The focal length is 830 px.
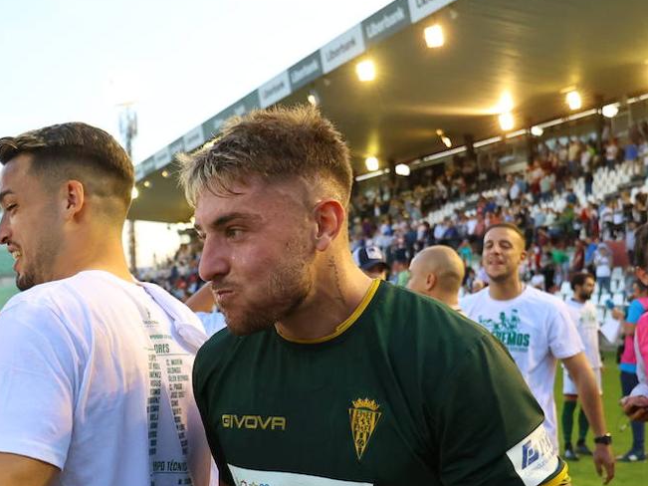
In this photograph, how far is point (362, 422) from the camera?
5.49ft

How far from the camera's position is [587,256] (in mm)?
21275

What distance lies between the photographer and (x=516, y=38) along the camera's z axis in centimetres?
1933

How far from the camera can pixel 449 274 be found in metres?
5.22

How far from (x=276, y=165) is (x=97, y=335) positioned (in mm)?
564

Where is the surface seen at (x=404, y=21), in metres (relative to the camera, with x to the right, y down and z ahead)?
(1.64, -4.56, 17.87)

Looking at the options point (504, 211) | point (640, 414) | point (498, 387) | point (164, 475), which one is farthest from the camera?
point (504, 211)

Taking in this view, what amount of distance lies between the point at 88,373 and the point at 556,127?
92.6 feet

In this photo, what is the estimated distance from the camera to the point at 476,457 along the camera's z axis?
1570 millimetres

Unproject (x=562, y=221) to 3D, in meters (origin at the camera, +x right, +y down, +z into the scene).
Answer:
(6.60, -0.55, 23.63)

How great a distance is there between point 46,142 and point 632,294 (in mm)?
17691

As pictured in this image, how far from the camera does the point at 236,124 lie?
75.3 inches

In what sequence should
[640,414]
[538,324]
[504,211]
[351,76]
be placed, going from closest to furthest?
1. [640,414]
2. [538,324]
3. [351,76]
4. [504,211]

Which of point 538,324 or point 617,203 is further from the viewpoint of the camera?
point 617,203

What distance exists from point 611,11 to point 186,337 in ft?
57.5

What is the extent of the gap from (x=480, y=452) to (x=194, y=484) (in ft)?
2.79

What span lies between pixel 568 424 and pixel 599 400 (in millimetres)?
4525

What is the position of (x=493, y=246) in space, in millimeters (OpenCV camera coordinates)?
(1111, 32, 5573)

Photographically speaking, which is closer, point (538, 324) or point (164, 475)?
point (164, 475)

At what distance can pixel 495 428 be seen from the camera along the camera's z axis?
1.56 metres

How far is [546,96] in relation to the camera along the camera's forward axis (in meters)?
25.3

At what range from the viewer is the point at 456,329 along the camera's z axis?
1.69 meters

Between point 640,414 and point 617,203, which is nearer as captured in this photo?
point 640,414
